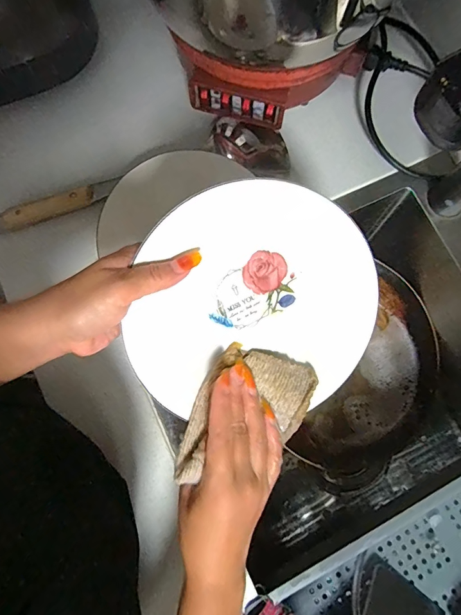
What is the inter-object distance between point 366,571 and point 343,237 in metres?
0.405

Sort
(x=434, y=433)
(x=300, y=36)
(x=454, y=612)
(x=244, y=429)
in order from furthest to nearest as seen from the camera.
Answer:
(x=434, y=433) → (x=454, y=612) → (x=300, y=36) → (x=244, y=429)

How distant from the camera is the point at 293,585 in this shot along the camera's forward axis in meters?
0.397

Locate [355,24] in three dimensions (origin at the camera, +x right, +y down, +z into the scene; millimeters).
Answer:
(115, -262, 368)

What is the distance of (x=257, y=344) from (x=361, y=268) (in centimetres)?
10.6

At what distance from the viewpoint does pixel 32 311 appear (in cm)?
25.3

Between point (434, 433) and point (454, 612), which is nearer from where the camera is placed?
point (454, 612)

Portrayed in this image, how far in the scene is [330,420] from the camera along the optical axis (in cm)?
59.2

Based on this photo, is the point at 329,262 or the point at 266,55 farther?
the point at 266,55

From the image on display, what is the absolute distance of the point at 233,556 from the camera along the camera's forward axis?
0.991 ft

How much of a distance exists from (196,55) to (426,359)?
1.655 ft

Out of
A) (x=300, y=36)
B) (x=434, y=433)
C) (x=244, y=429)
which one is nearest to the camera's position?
(x=244, y=429)

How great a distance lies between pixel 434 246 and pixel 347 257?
1.008 ft

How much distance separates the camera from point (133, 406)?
0.425 meters

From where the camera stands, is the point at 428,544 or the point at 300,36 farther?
the point at 428,544

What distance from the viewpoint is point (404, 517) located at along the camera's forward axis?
1.334 ft

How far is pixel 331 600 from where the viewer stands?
1.517 ft

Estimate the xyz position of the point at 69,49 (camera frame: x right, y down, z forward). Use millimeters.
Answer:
(-180, -289, 446)

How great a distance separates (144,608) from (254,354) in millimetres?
275

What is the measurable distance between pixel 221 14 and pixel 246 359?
12.84 inches

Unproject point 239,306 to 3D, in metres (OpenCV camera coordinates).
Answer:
(0.008, -0.001, 0.324)

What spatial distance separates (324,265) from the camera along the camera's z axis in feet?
1.052

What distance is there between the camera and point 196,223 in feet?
0.920
